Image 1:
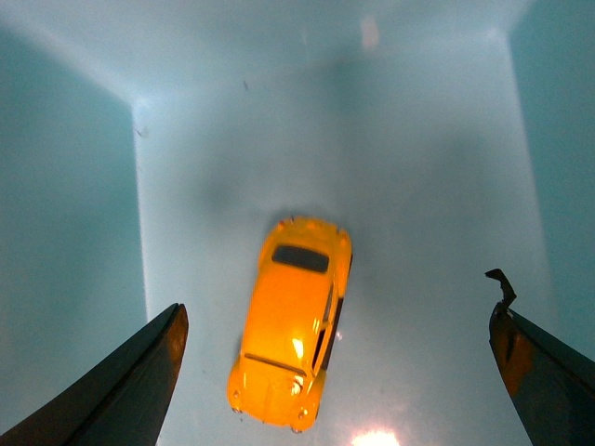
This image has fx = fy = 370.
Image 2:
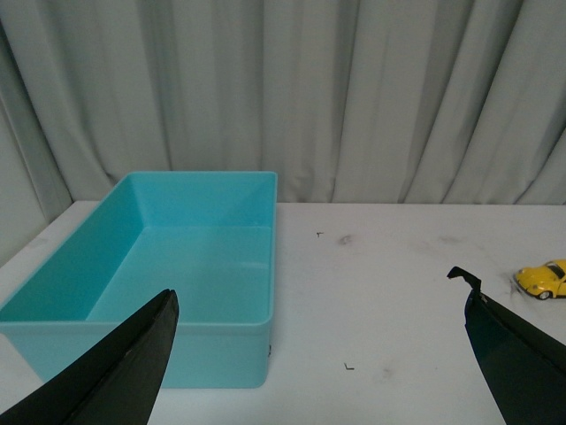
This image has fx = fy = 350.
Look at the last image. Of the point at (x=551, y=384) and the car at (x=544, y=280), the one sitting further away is the car at (x=544, y=280).
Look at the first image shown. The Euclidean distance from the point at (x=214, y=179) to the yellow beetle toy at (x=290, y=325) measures 9.9 centimeters.
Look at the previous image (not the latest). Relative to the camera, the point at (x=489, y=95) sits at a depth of 19.2 centimeters.
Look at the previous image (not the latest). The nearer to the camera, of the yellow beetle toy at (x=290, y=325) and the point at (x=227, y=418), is the yellow beetle toy at (x=290, y=325).
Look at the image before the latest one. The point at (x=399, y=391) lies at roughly 18.7 centimeters from the camera.
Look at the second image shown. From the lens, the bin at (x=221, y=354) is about 32.0 centimeters away.
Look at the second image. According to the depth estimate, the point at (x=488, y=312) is 8.9 centimeters from the camera.
